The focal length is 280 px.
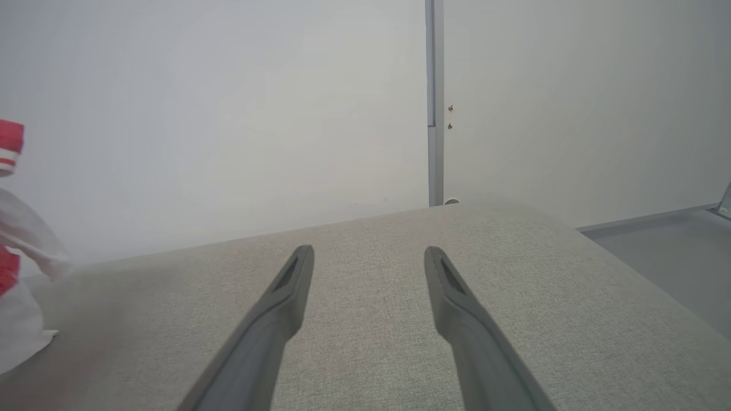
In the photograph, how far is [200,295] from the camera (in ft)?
1.038

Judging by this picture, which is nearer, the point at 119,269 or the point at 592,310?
the point at 592,310

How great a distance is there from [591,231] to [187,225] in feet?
3.593

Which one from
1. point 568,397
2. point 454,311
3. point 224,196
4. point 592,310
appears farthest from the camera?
point 224,196

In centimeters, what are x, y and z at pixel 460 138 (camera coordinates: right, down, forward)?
(21.9, -15.1, 64.9)

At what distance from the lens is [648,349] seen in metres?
0.206

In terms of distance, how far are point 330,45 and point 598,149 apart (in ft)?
2.394

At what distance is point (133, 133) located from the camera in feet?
1.610

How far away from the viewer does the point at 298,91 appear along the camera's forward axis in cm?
50.8

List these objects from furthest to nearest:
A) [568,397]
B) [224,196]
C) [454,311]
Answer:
[224,196] > [568,397] > [454,311]

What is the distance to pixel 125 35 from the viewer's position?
0.433m

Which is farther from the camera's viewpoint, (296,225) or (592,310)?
(296,225)

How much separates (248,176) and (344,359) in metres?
0.429

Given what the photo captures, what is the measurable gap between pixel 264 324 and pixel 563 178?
875 millimetres

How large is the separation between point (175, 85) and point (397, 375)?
546 mm

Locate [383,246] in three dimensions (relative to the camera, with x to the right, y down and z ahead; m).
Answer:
(0.024, 0.055, 0.364)

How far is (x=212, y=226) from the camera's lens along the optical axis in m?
0.583

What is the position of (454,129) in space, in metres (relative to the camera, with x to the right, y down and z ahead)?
(0.202, -0.169, 0.637)

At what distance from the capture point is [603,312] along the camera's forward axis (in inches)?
9.56

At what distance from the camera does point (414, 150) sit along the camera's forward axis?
0.590 m

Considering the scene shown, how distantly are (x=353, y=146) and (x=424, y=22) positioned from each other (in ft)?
0.833

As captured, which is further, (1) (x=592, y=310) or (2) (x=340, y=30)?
(2) (x=340, y=30)

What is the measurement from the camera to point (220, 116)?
0.504 metres
